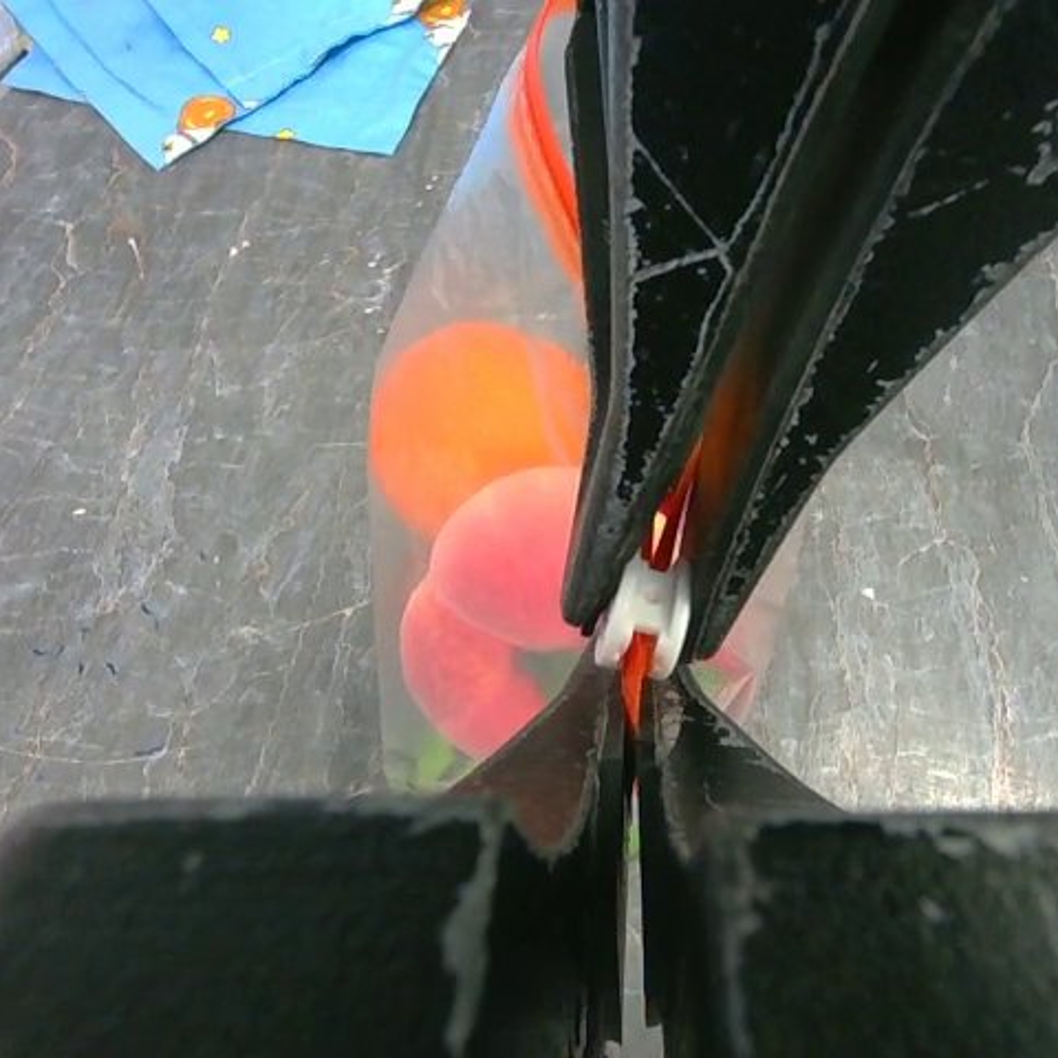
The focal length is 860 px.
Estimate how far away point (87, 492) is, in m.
0.396
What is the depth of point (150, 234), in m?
0.467
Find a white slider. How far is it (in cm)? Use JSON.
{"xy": [655, 600], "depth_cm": 10.4}
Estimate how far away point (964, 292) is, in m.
0.068
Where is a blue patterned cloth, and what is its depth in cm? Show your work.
Location: (175, 71)
Endpoints: (9, 83), (428, 83)
Size in the image = 428 − 9 = 419 px
Real size ≈ 26.3 cm
Distance from the camera = focal length × real size / size in the image = 860 × 26.3 / 419 = 54.0 cm
